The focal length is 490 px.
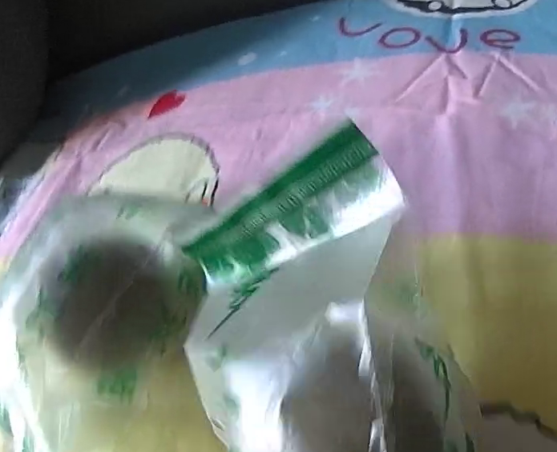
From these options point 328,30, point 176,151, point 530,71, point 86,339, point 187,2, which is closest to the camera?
point 86,339

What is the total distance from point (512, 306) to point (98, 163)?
227 millimetres

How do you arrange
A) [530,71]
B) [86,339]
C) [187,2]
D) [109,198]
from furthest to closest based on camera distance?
[187,2] → [530,71] → [109,198] → [86,339]

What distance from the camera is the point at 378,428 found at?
0.078m

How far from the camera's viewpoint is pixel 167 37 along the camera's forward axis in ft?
1.196

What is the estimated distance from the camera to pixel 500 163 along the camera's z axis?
17.4 cm

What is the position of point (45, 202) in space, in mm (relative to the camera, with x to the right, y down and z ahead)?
(-135, -20, 265)

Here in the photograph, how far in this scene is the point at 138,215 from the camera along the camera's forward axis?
152 mm

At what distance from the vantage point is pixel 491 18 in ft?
0.802

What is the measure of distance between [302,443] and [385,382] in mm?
18

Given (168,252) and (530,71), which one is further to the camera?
(530,71)

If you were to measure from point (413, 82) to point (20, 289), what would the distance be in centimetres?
18.4

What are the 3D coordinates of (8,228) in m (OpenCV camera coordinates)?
(-0.165, -0.008, 0.272)

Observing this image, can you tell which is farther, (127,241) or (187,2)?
(187,2)

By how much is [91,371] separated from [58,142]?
235mm

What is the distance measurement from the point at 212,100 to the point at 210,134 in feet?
0.109

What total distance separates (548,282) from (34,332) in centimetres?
15.7

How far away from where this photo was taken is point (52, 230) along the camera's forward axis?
0.152 m

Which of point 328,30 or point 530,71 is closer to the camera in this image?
point 530,71

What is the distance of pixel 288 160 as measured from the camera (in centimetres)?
21.1

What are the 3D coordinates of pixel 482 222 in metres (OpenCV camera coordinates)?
(0.069, -0.003, 0.159)

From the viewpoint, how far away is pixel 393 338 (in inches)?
3.35

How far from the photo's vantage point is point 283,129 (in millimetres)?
228
